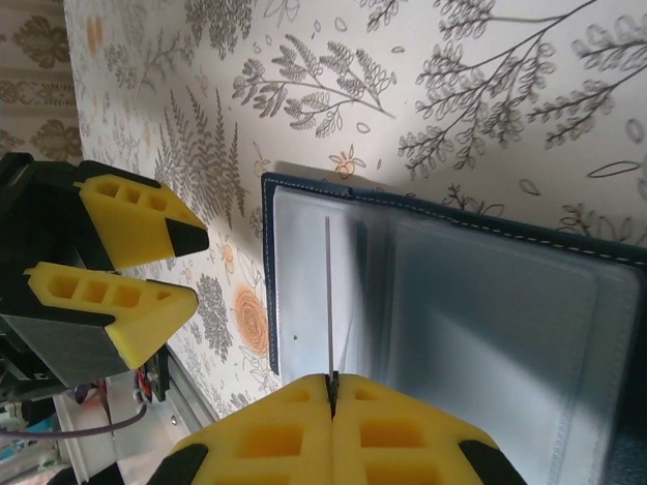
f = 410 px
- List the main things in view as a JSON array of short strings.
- ["two robot grippers", "thin grey rod", "open wallet-like cover with clear pockets", "plant-patterned surface", "cables"]
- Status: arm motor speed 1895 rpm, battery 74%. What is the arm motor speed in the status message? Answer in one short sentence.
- The arm motor speed is 1895 rpm.
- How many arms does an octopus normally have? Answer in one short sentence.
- An octopus normally has eight arms.
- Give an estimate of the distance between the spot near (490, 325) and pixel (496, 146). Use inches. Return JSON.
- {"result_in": 1.8}
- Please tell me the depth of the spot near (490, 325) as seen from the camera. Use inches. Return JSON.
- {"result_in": 4.1}
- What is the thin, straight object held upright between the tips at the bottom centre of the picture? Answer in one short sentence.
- It is a thin, grey, needle-like rod.
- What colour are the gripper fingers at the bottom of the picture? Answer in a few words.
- Yellow with black parts
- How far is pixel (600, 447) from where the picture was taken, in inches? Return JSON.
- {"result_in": 3.4}
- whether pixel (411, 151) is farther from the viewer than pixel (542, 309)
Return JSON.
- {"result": true}
